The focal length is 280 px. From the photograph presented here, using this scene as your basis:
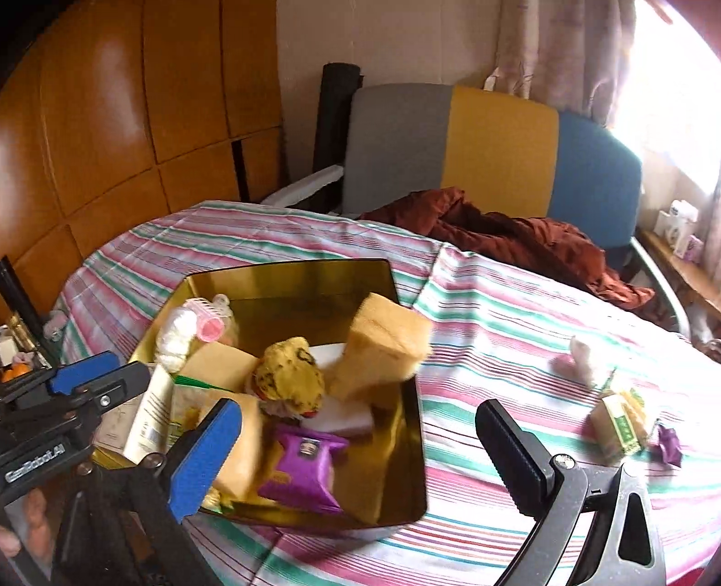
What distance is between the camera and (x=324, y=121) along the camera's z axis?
1.068m

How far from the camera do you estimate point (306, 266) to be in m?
0.348

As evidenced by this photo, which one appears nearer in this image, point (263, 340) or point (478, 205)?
point (263, 340)

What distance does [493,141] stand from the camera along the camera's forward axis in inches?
30.88

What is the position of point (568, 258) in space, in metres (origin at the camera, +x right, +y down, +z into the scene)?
(0.441, -0.083, 0.477)

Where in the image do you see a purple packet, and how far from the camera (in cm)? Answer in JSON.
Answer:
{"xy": [304, 469], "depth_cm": 15.7}

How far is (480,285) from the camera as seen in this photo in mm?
386

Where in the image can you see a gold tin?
(414, 455)

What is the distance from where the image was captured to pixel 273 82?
1129mm

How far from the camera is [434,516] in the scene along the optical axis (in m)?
0.158

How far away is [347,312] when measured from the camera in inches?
13.58

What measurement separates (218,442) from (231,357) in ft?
0.571

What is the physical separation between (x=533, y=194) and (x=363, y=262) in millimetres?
796

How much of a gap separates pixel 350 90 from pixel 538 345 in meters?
1.207

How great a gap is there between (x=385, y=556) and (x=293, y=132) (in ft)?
5.452

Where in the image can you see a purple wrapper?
(670, 444)

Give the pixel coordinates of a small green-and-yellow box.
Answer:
(620,423)

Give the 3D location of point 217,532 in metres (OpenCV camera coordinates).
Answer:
(-0.114, 0.185, 0.138)

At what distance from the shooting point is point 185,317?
0.270 meters

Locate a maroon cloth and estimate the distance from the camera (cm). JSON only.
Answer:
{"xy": [519, 236], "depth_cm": 52.3}

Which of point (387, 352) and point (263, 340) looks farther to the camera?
point (263, 340)

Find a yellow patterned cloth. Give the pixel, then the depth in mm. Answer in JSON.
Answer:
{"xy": [291, 373], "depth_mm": 192}
